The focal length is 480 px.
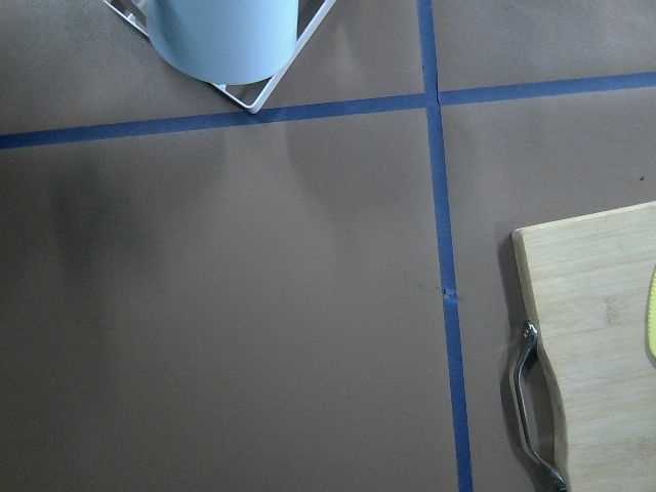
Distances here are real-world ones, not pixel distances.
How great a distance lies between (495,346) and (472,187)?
107 millimetres

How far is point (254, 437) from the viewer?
1.037ft

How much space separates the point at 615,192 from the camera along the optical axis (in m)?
0.314

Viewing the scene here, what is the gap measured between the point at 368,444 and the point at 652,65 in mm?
315

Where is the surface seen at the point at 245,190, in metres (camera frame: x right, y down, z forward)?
(-0.055, -0.039, 0.317)

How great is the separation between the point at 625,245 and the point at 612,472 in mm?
144

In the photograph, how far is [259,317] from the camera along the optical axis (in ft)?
1.039

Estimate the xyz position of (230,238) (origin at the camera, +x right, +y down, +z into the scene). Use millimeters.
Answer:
(-65, -7, 317)

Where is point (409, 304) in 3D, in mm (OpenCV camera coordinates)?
(54, 37, 316)

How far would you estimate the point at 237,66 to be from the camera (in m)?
0.217

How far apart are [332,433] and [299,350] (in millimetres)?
59

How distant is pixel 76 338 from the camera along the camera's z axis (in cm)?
31.7

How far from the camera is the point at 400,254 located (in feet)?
1.038

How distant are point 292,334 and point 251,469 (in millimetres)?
94

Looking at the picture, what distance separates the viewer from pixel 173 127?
1.044 ft

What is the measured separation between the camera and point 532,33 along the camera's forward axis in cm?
31.6

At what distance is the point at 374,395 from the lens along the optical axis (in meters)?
0.316

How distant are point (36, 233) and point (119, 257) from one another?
58 millimetres
